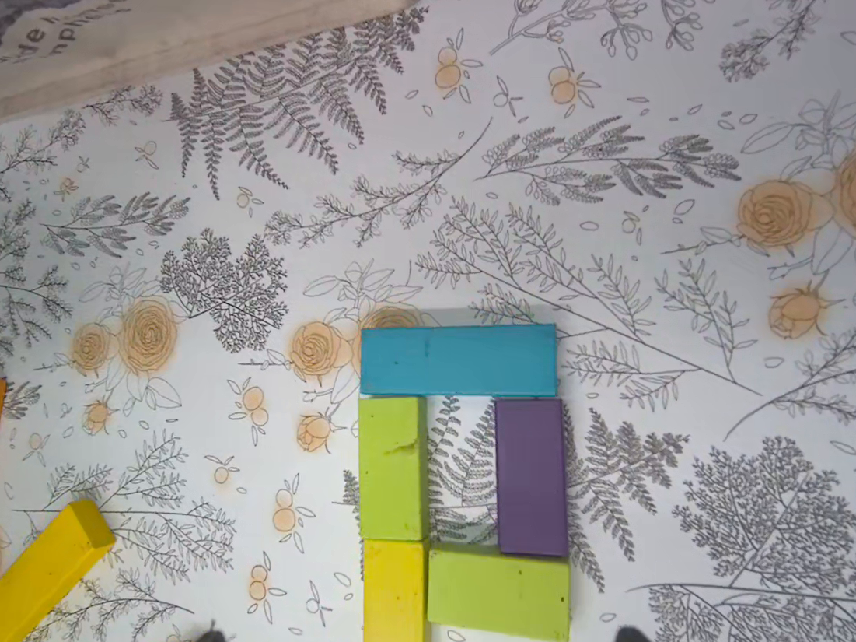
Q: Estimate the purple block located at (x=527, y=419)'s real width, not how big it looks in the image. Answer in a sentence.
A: My estimate is 2.8 cm.
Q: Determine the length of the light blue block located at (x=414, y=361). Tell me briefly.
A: Approximately 8.8 cm.
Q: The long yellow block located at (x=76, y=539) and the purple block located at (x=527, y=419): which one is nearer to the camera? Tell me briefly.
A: The purple block, it seems.
